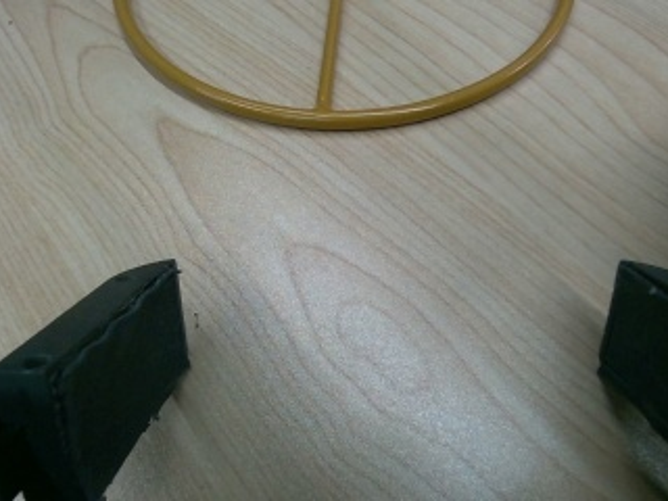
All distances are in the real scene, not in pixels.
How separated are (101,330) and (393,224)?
7.0 centimetres

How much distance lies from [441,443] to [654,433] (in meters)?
0.043

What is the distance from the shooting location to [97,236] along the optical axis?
11.4 centimetres

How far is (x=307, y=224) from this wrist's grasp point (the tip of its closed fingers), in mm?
24

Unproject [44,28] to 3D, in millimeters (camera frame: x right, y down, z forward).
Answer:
(-94, -72, 151)

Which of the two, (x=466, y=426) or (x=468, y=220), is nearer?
(x=466, y=426)

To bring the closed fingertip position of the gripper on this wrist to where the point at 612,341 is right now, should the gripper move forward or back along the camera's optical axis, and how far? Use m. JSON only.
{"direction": "back", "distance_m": 0.031}

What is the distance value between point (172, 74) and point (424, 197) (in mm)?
82

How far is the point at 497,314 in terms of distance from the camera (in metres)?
0.100

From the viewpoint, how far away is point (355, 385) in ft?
0.312

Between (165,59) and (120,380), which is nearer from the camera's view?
(120,380)

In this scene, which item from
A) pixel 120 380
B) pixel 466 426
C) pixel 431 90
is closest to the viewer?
pixel 120 380

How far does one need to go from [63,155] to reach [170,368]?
7.9 centimetres

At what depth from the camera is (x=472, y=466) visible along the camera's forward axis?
0.285 feet

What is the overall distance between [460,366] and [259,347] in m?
0.043

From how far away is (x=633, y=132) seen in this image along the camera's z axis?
122 mm

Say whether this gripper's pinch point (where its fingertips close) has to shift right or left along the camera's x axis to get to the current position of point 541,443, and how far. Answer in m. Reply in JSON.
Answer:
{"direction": "right", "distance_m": 0.027}

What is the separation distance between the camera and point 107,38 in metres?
0.147

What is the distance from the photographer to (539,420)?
0.295 ft

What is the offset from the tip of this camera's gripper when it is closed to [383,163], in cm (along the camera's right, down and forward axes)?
(-0.1, -3.0, 0.9)

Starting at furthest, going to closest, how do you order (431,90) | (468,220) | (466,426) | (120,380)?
(431,90) → (468,220) → (466,426) → (120,380)

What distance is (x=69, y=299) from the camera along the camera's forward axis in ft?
0.350

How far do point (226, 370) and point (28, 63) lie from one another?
0.119 metres

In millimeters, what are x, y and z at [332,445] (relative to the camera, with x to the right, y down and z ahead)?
(0, 39, 90)

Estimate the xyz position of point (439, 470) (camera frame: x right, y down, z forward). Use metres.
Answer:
(0.021, 0.043, 0.087)

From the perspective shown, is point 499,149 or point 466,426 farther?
point 499,149

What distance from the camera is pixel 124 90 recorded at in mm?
136
